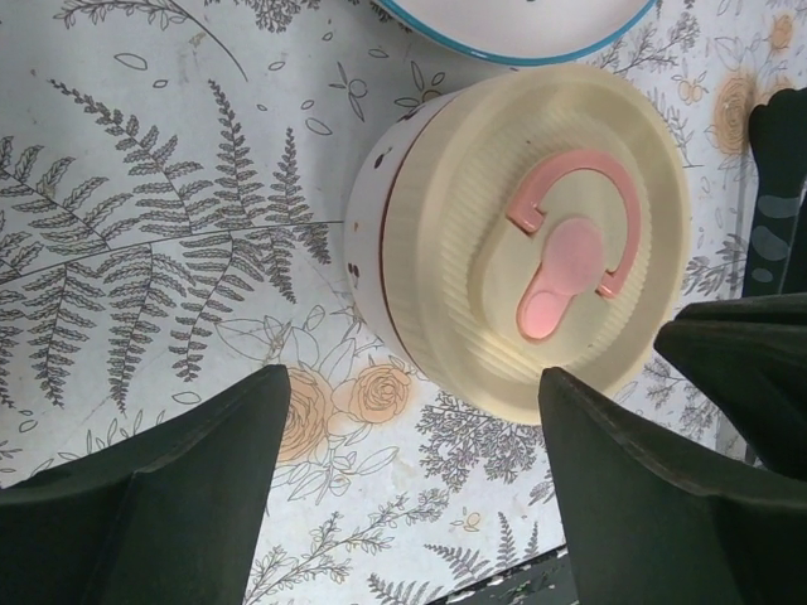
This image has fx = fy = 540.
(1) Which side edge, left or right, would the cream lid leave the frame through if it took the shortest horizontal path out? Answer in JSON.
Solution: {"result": "right"}
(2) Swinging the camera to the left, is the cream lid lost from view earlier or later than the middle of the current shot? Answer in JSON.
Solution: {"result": "earlier"}
